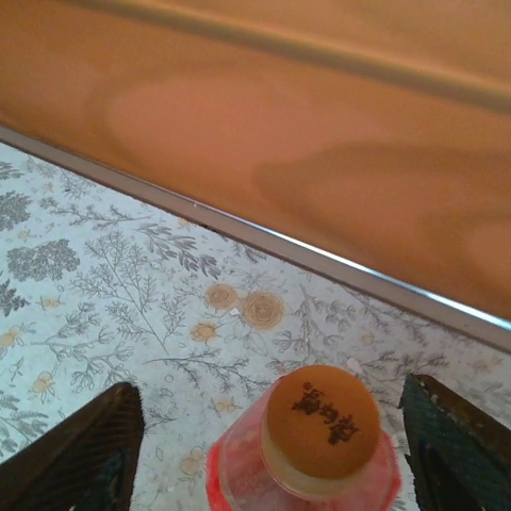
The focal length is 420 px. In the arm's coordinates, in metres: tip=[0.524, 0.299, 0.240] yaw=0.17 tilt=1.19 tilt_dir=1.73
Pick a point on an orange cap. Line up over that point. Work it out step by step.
Orange cap: at (324, 422)
Going straight down, the gripper lands at: (271, 414)
Error right in the picture ~ 0.013 m
Error up in the picture ~ -0.002 m
Picture right, in the arm's axes = (cos(yaw), sin(yaw)) = (cos(0.17), sin(0.17)) = (0.986, 0.169)
Picture up, in the arm's axes = (-sin(yaw), cos(yaw)) = (-0.169, 0.986)
Move = error right * picture right + error up * picture up = 0.013 * (0.986, 0.169) + (-0.002) * (-0.169, 0.986) = (0.013, 0.000) m
New position = tip + move = (0.524, 0.299) + (0.013, 0.000) = (0.537, 0.299) m
Distance to move = sqrt(0.013**2 + 0.000**2) = 0.013 m
Already lined up (within 0.02 m)? 0.013 < 0.02, so yes
